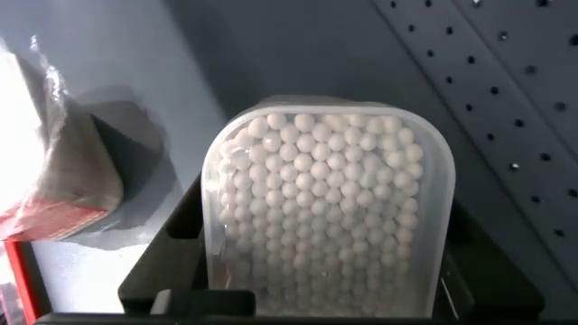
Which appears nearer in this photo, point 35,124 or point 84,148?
point 35,124

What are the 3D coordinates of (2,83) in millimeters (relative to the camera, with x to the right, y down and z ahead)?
(-122, -33, 124)

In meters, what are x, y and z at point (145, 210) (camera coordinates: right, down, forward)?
(-0.092, 0.032, 0.188)

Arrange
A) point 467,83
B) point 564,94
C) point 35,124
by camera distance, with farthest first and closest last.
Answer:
point 467,83, point 564,94, point 35,124

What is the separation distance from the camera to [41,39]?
21.2 centimetres

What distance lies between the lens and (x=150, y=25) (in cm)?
22.7

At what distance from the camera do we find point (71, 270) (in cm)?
17.6

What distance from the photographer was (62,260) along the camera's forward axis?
0.177 metres

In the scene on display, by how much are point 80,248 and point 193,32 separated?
0.172 m

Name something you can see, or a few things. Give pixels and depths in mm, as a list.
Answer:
- matching box (45,171): 116 mm

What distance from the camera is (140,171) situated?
7.69 inches

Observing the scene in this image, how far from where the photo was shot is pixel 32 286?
0.172 m

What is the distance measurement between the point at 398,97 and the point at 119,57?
0.692 ft

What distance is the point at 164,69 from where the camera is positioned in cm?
21.8

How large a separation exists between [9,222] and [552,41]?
257 millimetres

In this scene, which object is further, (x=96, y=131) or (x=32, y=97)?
(x=96, y=131)

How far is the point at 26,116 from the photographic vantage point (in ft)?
0.395

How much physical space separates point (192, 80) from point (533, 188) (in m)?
0.239
